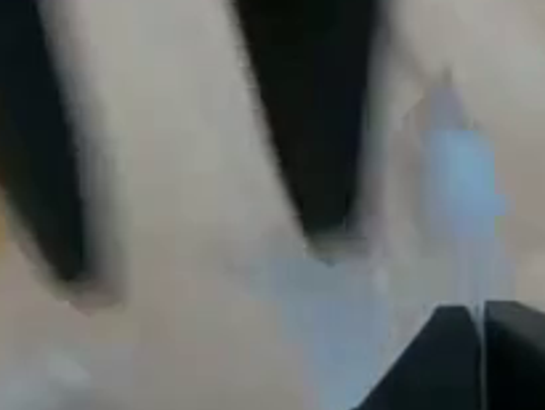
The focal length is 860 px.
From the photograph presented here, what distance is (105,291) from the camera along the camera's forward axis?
0.24 meters

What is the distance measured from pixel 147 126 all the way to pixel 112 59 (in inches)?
1.31

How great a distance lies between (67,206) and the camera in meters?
0.10

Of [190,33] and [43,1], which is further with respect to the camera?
[190,33]

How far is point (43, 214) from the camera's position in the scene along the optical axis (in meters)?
0.10

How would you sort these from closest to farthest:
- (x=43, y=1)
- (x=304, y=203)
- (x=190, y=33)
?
(x=43, y=1) < (x=304, y=203) < (x=190, y=33)

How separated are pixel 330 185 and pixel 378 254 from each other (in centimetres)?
13.5

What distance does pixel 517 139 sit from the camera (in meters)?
0.29

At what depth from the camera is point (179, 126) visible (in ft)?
0.92

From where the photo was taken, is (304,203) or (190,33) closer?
(304,203)

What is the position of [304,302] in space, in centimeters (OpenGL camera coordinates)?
(1.0, -2.7, -24.2)

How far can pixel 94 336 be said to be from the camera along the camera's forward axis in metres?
0.23

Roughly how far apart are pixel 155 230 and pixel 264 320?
0.04m

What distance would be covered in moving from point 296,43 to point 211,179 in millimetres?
144

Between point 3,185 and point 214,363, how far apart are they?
0.13m

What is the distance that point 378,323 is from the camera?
0.24m

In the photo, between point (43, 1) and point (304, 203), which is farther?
point (304, 203)

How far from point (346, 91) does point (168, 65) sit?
0.620ft

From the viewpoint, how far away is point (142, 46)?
30.3 cm

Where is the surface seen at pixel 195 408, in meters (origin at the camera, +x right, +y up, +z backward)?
(-0.018, -0.050, -0.220)

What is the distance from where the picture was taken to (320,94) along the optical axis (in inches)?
4.81

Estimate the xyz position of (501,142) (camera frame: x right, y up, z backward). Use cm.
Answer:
(7.9, 2.2, -29.1)

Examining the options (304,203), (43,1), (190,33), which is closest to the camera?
(43,1)
